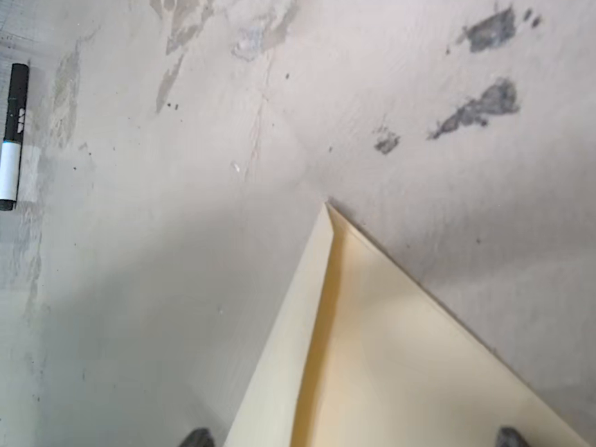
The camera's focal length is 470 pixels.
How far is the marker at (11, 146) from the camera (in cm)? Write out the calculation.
True span ≈ 14.7 cm
Edge pixels: (5, 210), (19, 63)
Span in pixels = sqrt((19 - 5)^2 + (210 - 63)^2) = 148 px
Depth = focal length * true span / span in pixels = 470 * 14.7 / 148 = 46.7 cm
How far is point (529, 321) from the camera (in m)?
0.101
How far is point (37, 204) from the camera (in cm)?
41.6
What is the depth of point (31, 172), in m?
0.446
